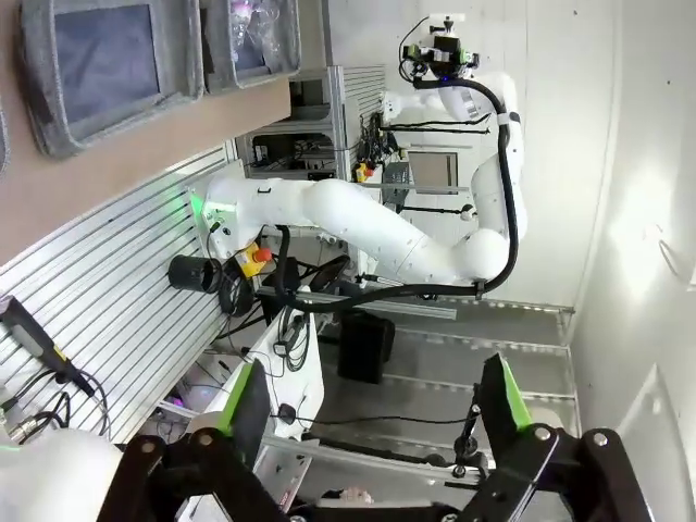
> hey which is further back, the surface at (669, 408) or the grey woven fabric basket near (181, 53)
The surface at (669, 408).
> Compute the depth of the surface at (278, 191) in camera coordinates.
Approximately 0.88m.
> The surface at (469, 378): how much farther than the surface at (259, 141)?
Approximately 1.06m.
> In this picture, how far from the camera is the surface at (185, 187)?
Approximately 0.85m.
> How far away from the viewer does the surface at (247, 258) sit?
Approximately 1.05m.
